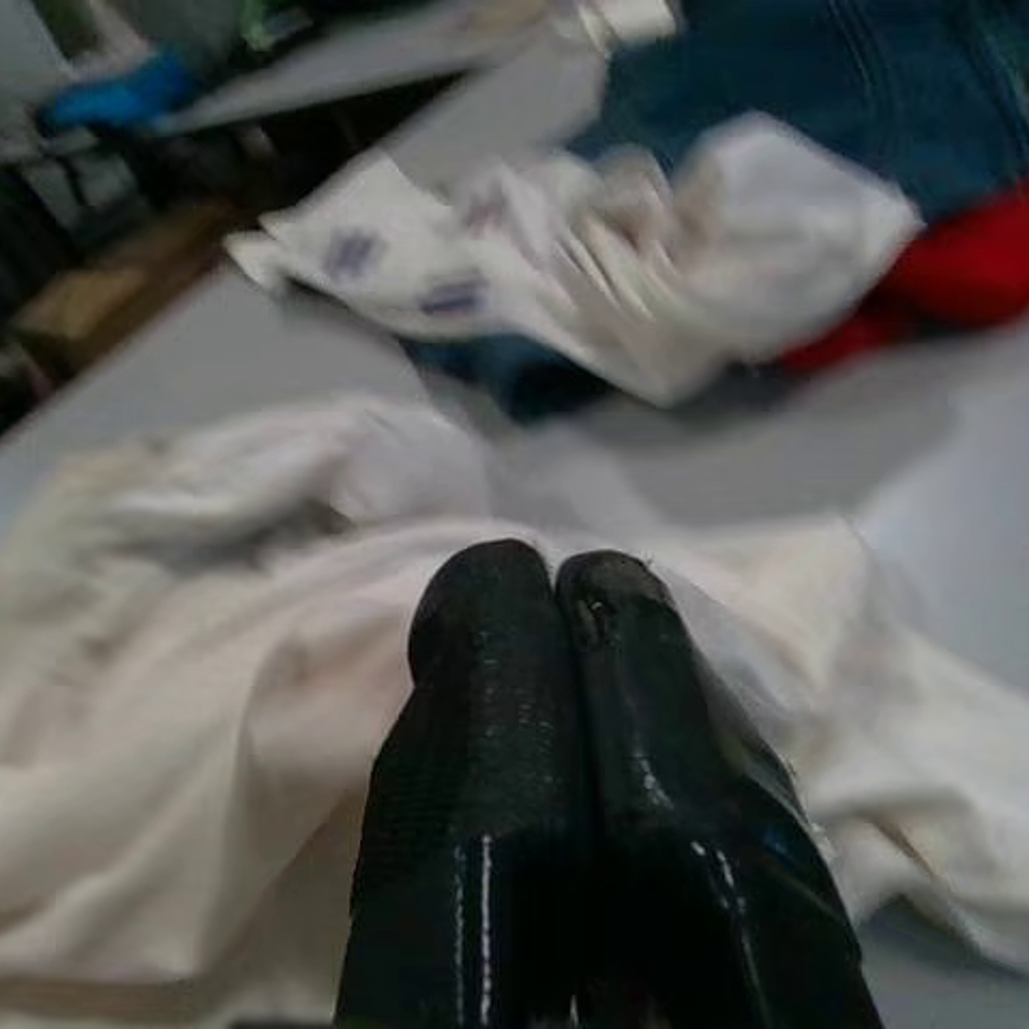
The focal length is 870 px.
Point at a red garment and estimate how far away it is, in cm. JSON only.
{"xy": [985, 266], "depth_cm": 32.6}
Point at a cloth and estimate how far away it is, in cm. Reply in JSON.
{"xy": [650, 279], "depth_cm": 34.2}
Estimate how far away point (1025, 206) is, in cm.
33.2
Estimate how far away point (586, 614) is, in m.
0.078
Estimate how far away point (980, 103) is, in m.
0.365
